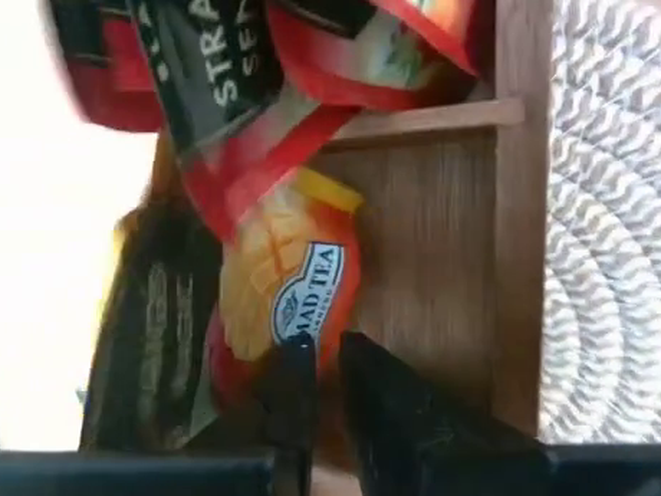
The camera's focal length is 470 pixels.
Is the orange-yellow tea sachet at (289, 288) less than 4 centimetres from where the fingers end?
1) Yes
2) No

1)

